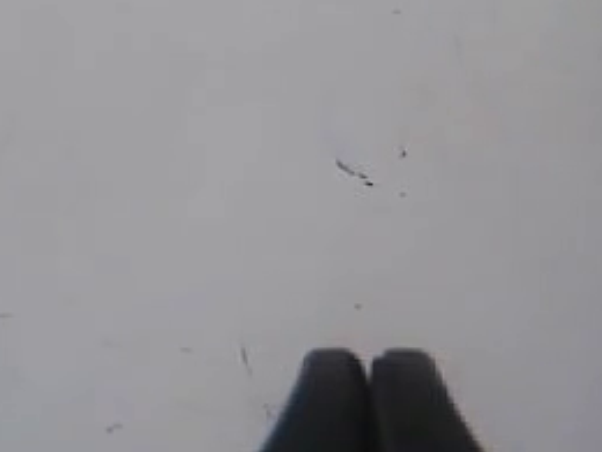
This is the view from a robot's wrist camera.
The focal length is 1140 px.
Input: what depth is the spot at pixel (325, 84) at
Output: The depth is 35.8 centimetres.
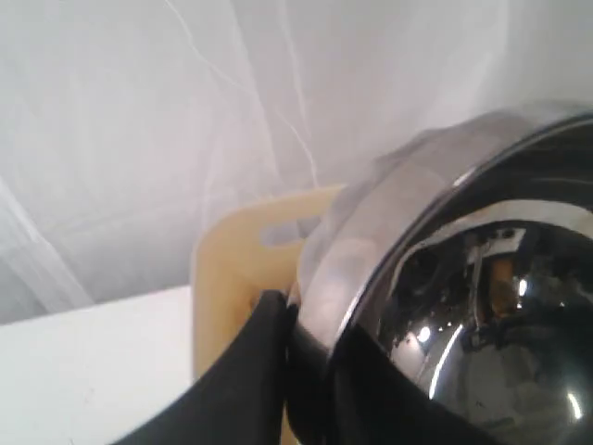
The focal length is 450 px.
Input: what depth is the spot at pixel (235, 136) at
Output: The depth is 46.6 centimetres.
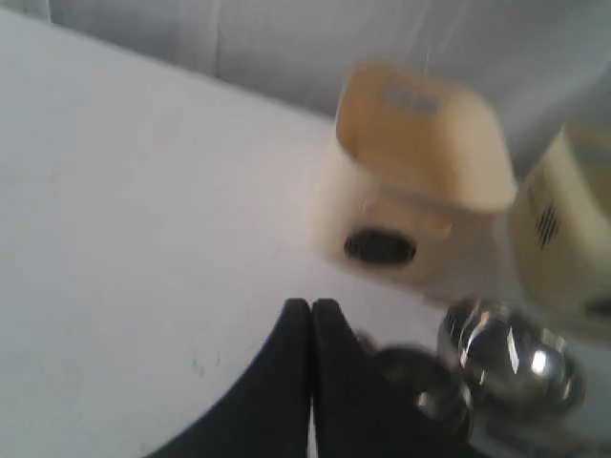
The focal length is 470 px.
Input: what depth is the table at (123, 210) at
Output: The depth is 48.5 centimetres.
